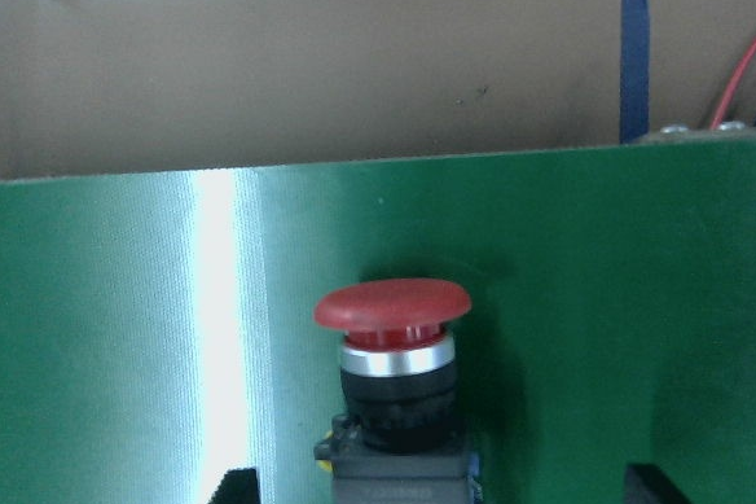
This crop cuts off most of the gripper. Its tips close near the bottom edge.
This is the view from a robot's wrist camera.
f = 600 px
Question: Need to align with the red-capped button: what's my horizontal and vertical correction?
Answer: 0.011 m left; 0.046 m up

